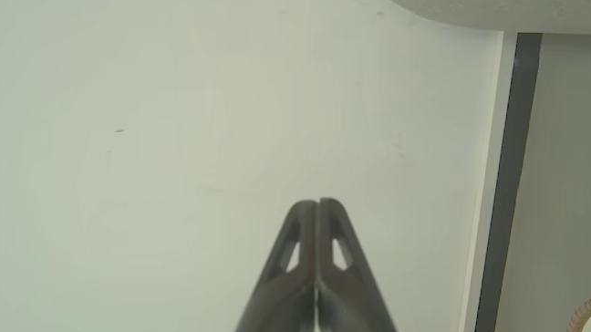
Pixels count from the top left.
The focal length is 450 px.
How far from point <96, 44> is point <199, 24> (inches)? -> Roughly 4.9 inches
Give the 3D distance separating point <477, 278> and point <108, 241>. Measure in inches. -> Roughly 22.6 inches
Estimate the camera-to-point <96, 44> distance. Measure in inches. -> Roughly 22.2 inches
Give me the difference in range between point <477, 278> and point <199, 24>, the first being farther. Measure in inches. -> Roughly 5.7 inches
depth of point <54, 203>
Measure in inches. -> Roughly 23.6 inches
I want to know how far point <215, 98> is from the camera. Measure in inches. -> Roughly 23.5 inches
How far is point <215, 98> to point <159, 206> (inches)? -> Roughly 6.5 inches
